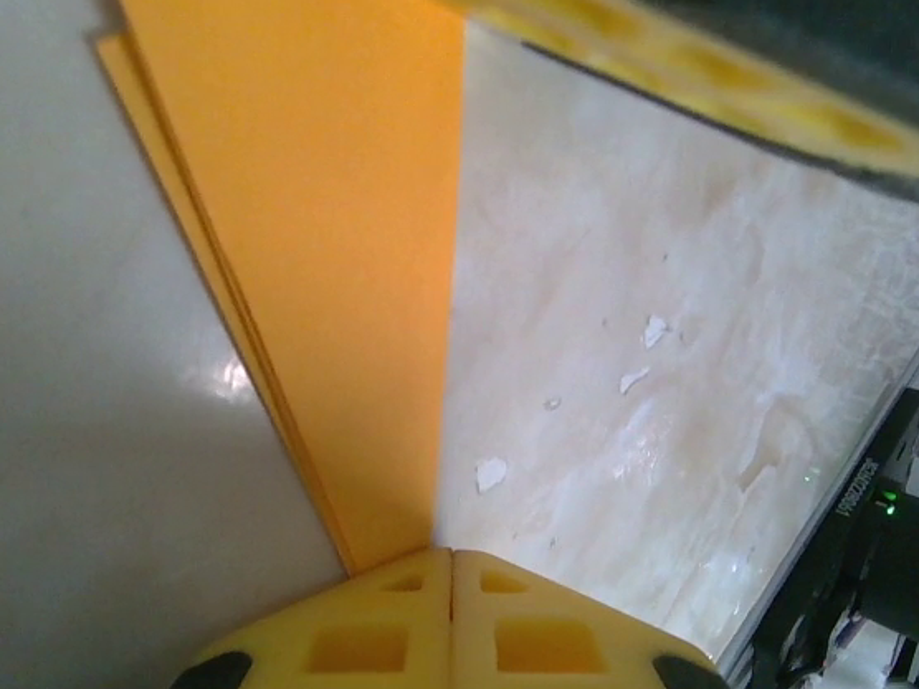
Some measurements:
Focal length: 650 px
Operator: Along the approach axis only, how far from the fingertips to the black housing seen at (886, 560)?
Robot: approx. 144 millimetres
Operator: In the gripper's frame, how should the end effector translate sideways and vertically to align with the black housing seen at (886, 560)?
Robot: 191 millimetres to the right / 134 millimetres down
